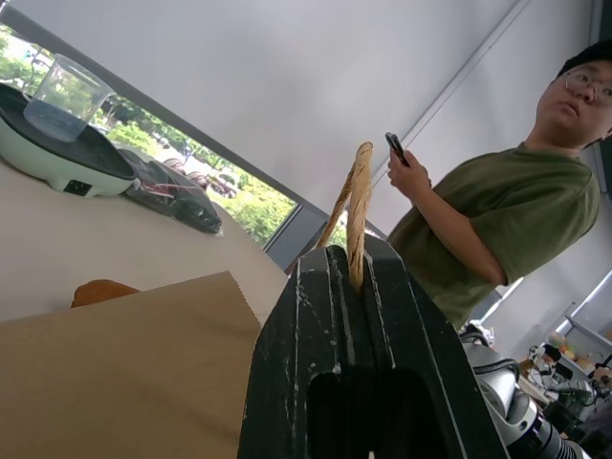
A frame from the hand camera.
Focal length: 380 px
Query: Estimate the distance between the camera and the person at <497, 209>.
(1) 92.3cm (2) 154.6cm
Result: 1
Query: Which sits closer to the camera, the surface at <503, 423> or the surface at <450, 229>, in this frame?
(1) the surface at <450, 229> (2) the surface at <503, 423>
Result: 2
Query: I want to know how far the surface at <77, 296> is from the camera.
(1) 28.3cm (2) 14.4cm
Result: 1
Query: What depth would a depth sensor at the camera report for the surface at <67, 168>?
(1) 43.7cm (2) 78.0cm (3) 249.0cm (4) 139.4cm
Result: 1
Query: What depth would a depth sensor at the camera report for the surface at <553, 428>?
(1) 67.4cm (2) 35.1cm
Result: 2
